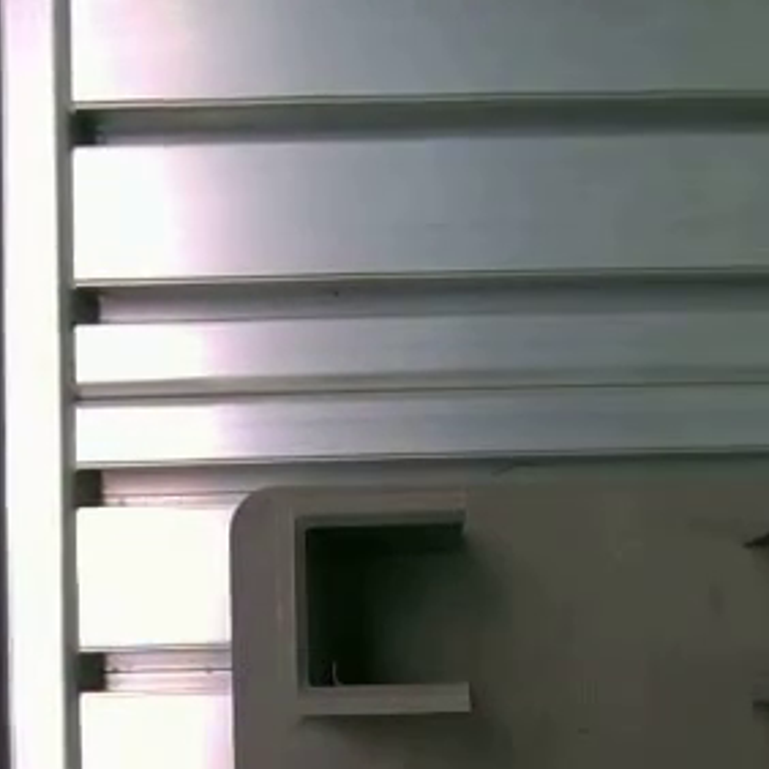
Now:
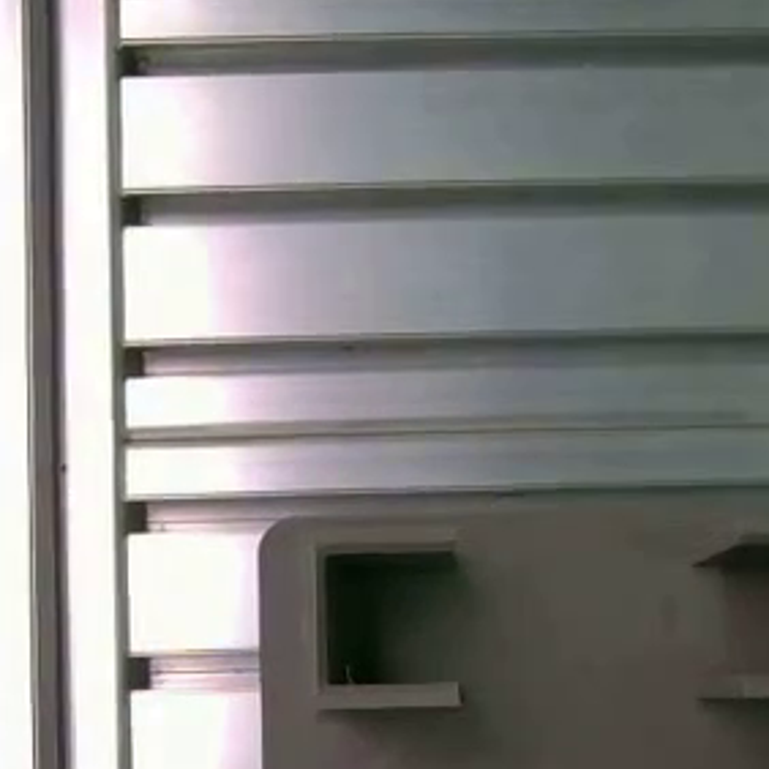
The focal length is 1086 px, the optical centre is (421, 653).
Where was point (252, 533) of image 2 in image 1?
[223, 506]
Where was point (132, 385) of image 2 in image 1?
[82, 334]
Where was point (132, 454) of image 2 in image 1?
[82, 413]
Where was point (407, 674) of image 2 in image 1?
[406, 674]
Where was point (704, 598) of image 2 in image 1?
[761, 583]
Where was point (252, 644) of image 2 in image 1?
[222, 638]
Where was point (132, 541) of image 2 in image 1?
[81, 515]
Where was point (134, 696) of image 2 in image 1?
[85, 699]
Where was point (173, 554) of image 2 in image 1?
[130, 531]
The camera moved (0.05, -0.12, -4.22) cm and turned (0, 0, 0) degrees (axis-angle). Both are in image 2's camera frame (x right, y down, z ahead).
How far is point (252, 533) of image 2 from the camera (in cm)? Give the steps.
Match in image 1: (223, 506)
Lens distortion: small
With the camera's turn undone = (223, 506) rotated by (0, 0, 0) degrees = (223, 506)
Shift in x = 223 - 252 = -29 px
Pixels from centre = 223 - 421 = -198 px
Depth = (focal length × move right - pixels from centre × move ahead) / shift = (1086 × 0.05 - (-198) × (-4.22)) / (-29) = (54.3 - 835.56) / (-29) = -781.26 / (-29) = 26.9 cm
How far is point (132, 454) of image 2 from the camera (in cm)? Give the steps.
Match in image 1: (82, 413)
Lens distortion: small
With the camera's turn undone = (82, 413) rotated by (0, 0, 0) degrees = (82, 413)
Shift in x = 82 - 132 = -50 px
Pixels from centre = 82 - 421 = -339 px
Depth = (focal length × move right - pixels from centre × move ahead) / shift = (1086 × 0.05 - (-339) × (-4.22)) / (-50) = (54.3 - 1430.58) / (-50) = -1376.28 / (-50) = 27.5 cm
